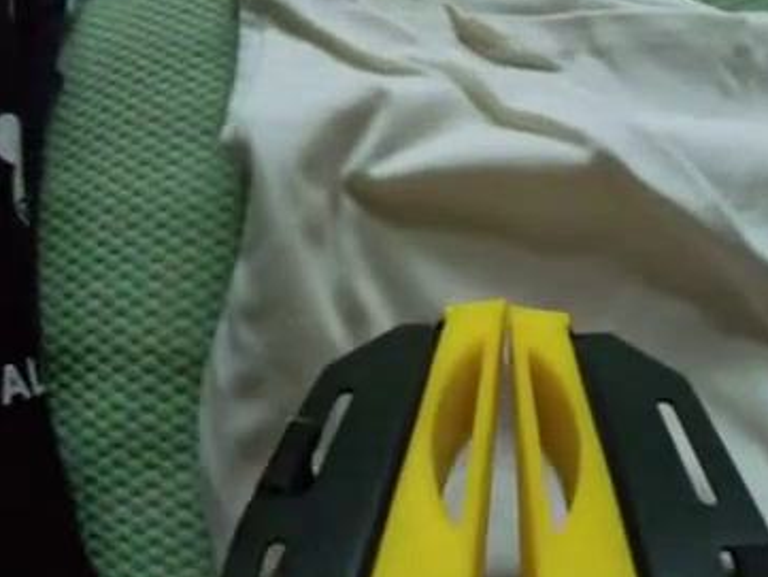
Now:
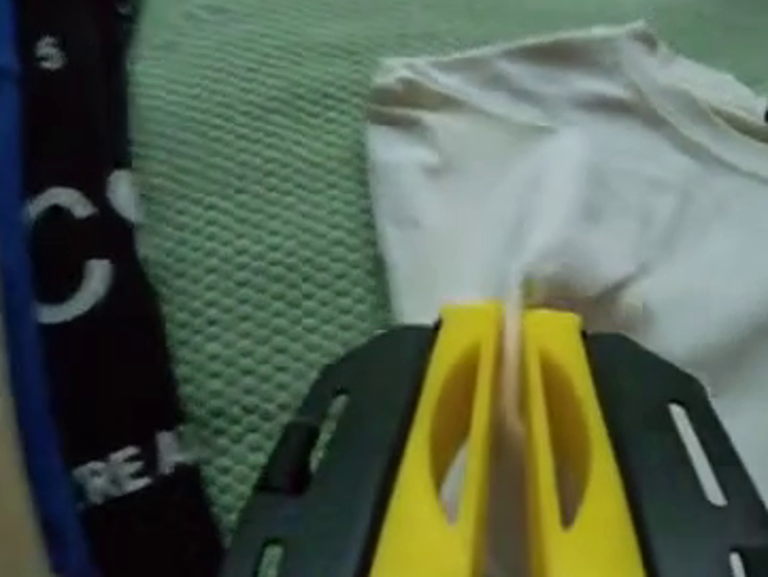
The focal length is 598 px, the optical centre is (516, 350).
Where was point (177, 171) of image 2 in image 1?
[100, 111]
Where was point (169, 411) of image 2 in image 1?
[29, 346]
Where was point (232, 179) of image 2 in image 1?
[146, 122]
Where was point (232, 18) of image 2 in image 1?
out of view
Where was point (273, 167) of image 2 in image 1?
[185, 111]
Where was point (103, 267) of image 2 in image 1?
out of view
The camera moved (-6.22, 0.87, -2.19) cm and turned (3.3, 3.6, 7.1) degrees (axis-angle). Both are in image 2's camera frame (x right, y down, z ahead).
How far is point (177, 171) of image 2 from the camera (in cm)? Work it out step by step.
In image 1: (100, 111)
Lens distortion: too large to triangulate
Estimated depth ~ 23.4 cm
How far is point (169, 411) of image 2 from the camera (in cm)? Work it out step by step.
In image 1: (29, 346)
Lens distortion: too large to triangulate
Estimated depth ~ 16.5 cm
